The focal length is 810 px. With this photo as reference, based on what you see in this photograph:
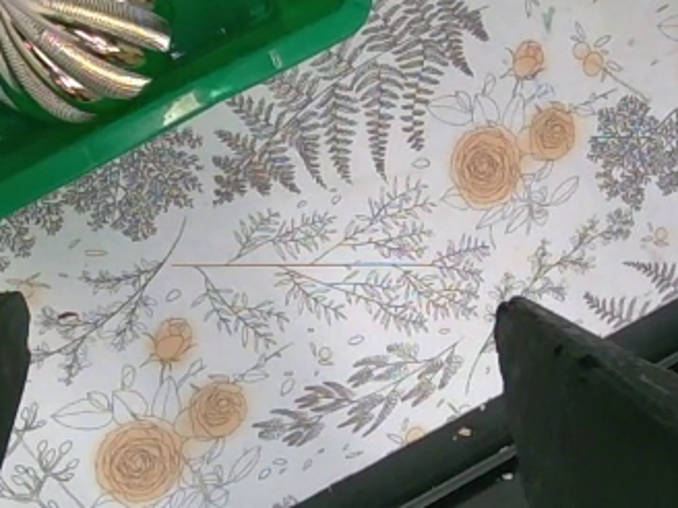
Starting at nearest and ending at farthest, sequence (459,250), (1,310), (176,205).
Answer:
(1,310), (176,205), (459,250)

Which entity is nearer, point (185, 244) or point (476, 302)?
point (185, 244)

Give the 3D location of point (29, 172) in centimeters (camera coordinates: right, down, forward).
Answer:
(-10.5, -2.7, 26.3)

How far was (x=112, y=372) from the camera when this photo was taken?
34.7 cm

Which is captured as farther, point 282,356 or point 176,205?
point 282,356

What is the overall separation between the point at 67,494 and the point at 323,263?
153 mm

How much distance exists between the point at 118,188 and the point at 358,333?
0.133m

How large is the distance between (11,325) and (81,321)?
20.9 centimetres

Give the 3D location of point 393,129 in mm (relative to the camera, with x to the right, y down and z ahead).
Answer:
(25, -59, 382)

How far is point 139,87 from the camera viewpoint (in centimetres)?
27.7

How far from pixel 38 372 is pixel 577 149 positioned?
0.284 meters

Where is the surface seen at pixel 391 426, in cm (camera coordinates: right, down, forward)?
(2.5, 8.4, 40.4)

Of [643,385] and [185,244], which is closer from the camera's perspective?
[643,385]

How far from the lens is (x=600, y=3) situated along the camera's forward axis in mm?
415

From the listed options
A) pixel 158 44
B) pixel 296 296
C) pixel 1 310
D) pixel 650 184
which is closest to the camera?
pixel 1 310

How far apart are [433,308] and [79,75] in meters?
0.213

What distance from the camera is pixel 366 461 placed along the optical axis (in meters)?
0.402

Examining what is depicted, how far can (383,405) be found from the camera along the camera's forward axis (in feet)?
1.315

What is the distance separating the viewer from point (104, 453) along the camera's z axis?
1.152 ft

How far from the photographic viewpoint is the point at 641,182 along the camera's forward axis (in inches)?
17.37

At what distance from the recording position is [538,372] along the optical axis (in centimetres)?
12.9

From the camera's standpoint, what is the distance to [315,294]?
37.8cm

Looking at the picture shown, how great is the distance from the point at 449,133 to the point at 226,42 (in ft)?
0.388
